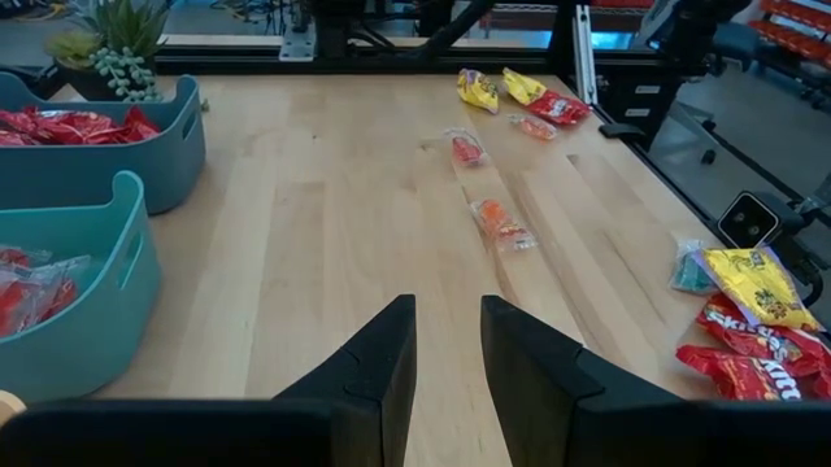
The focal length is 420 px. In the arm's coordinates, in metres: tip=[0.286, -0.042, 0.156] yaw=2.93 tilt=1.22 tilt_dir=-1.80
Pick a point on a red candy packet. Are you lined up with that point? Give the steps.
Red candy packet: at (751, 378)
Spot straight below the gripper: below the image
Offset right in the image ~ 0.196 m
Offset up in the image ~ 0.067 m
Image right, in the arm's axes = (cos(yaw), sin(yaw)) = (cos(2.93), sin(2.93)) = (-0.978, 0.210)
Image up, in the arm's axes = (-sin(yaw), cos(yaw)) = (-0.210, -0.978)
Move = offset right * image right + offset up * image up = 0.196 * (-0.978, 0.210) + 0.067 * (-0.210, -0.978) = (-0.206, -0.024) m
Goal = tip + move = (0.286, -0.042) + (-0.206, -0.024) = (0.080, -0.066) m
Length of the move = sqrt((-0.206)**2 + (-0.024)**2) = 0.207 m
Lined up (within 0.02 m)? 0.207 >= 0.02, so no
